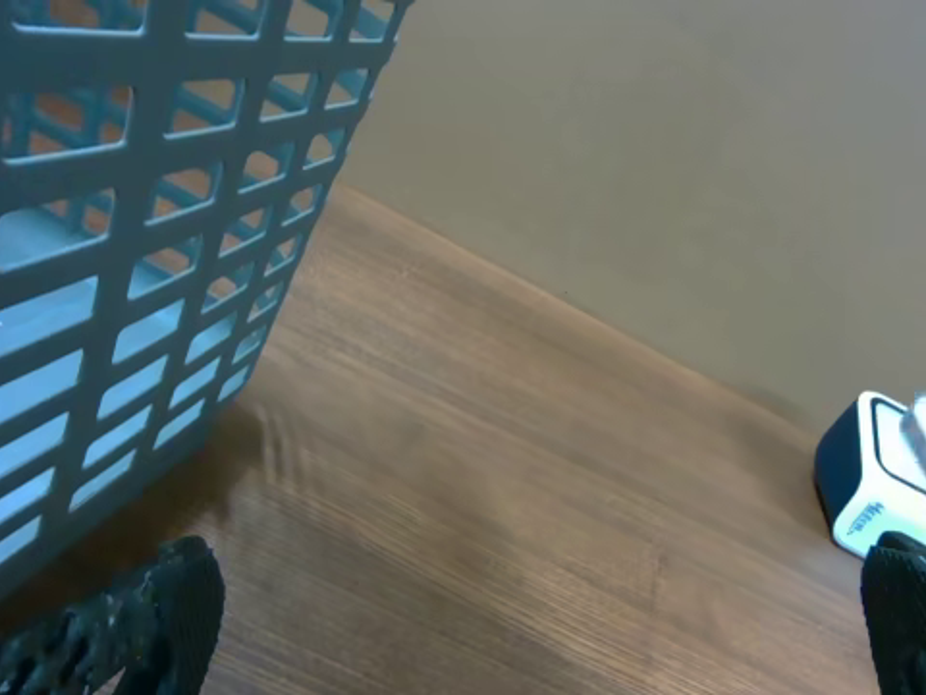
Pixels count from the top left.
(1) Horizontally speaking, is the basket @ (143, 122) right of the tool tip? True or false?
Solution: false
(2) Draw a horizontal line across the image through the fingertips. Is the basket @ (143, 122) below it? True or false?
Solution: False.
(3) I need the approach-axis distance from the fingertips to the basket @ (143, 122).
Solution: 6.5 cm ahead.
